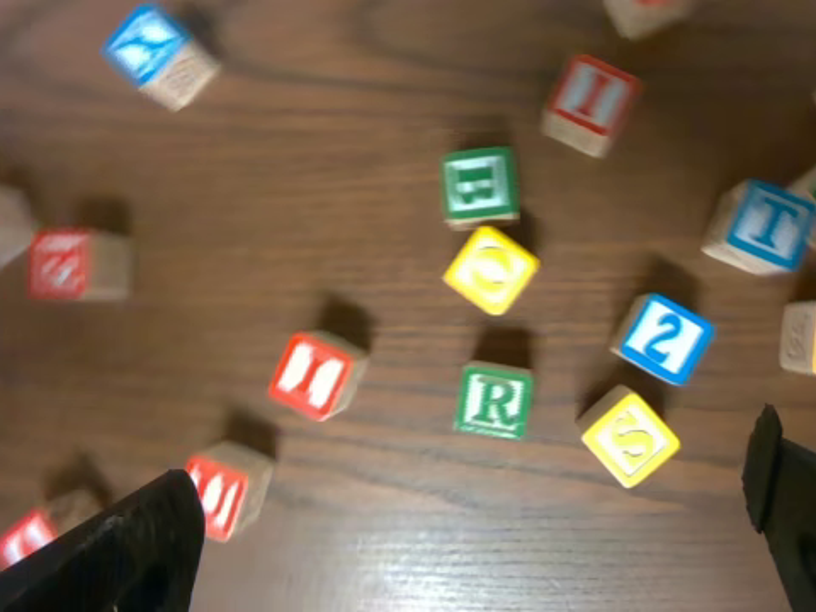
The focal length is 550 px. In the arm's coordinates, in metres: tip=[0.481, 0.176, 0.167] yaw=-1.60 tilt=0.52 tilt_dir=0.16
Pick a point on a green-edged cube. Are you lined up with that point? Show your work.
Green-edged cube: pixel (497, 385)
Spot straight below the gripper: (496, 413)
Offset right in the image ≈ 0.000 m
Offset up in the image ≈ 0.012 m
Image right, in the arm's axes = (cos(yaw), sin(yaw)) = (cos(-1.60), sin(-1.60)) = (-0.029, -1.000)
Image up, in the arm's axes = (-sin(yaw), cos(yaw)) = (1.000, -0.029)
Move = offset right * image right + offset up * image up = 0.000 * (-0.029, -1.000) + 0.012 * (1.000, -0.029) = (0.012, 0.000) m
Goal = tip + move = (0.481, 0.176) + (0.012, 0.000) = (0.493, 0.176) m
Distance to move = sqrt(0.012^2 + 0.000^2) = 0.012 m
Lined up (within 0.02 m)? 0.012 < 0.02, so yes
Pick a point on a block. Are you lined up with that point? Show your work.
Block: pixel (493, 266)
Spot straight below the gripper: (496, 413)
Offset right in the image ≈ -0.002 m
Offset up in the image ≈ 0.063 m
Image right, in the arm's axes = (cos(yaw), sin(yaw)) = (cos(-1.60), sin(-1.60)) = (-0.029, -1.000)
Image up, in the arm's axes = (-sin(yaw), cos(yaw)) = (1.000, -0.029)
Move = offset right * image right + offset up * image up = -0.002 * (-0.029, -1.000) + 0.063 * (1.000, -0.029) = (0.063, 0.000) m
Goal = tip + move = (0.481, 0.176) + (0.063, 0.000) = (0.544, 0.176) m
Distance to move = sqrt(0.063^2 + 0.000^2) = 0.063 m
Lined up (within 0.02 m)? 0.063 >= 0.02, so no
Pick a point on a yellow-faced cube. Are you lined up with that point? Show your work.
Yellow-faced cube: pixel (629, 439)
Spot straight below the gripper: (496, 413)
Offset right in the image ≈ 0.055 m
Offset up in the image ≈ -0.010 m
Image right, in the arm's axes = (cos(yaw), sin(yaw)) = (cos(-1.60), sin(-1.60)) = (-0.029, -1.000)
Image up, in the arm's axes = (-sin(yaw), cos(yaw)) = (1.000, -0.029)
Move = offset right * image right + offset up * image up = 0.055 * (-0.029, -1.000) + (-0.010) * (1.000, -0.029) = (-0.012, -0.055) m
Goal = tip + move = (0.481, 0.176) + (-0.012, -0.055) = (0.469, 0.121) m
Distance to move = sqrt((-0.012)^2 + (-0.055)^2) = 0.056 m
Lined up (within 0.02 m)? 0.056 >= 0.02, so no
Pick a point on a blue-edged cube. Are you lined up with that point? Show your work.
Blue-edged cube: pixel (663, 337)
Spot straight below the gripper: (496, 413)
Offset right in the image ≈ 0.069 m
Offset up in the image ≈ 0.032 m
Image right, in the arm's axes = (cos(yaw), sin(yaw)) = (cos(-1.60), sin(-1.60)) = (-0.029, -1.000)
Image up, in the arm's axes = (-sin(yaw), cos(yaw)) = (1.000, -0.029)
Move = offset right * image right + offset up * image up = 0.069 * (-0.029, -1.000) + 0.032 * (1.000, -0.029) = (0.030, -0.070) m
Goal = tip + move = (0.481, 0.176) + (0.030, -0.070) = (0.511, 0.106) m
Distance to move = sqrt(0.030^2 + (-0.070)^2) = 0.076 m
Lined up (within 0.02 m)? 0.076 >= 0.02, so no
